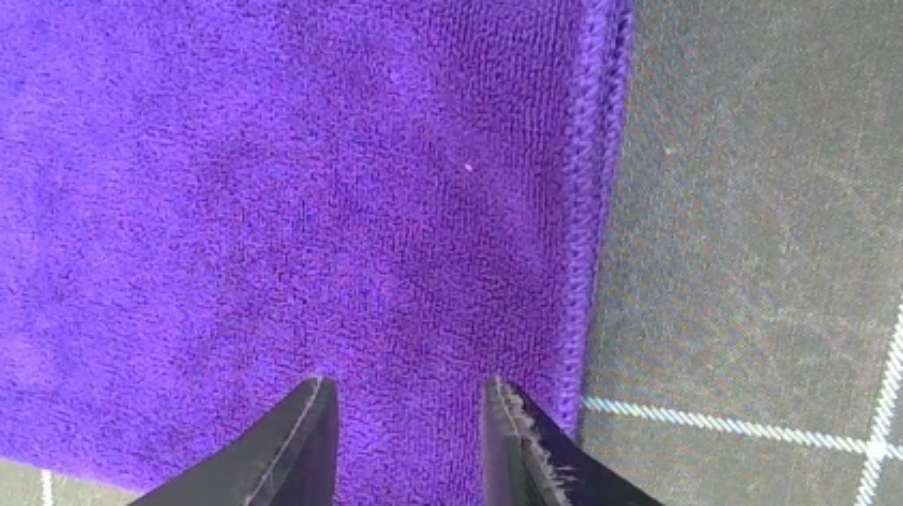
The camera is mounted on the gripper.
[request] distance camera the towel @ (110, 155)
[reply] 0.196 metres
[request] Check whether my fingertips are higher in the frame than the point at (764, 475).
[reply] yes
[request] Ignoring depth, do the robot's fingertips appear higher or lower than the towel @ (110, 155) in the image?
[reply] lower
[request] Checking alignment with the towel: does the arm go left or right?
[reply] left
